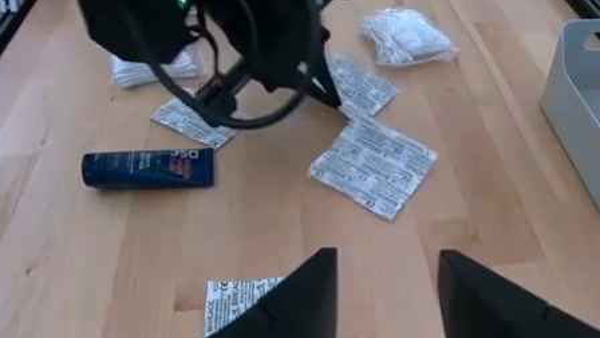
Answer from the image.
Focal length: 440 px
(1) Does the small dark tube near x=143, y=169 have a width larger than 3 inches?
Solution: Nope
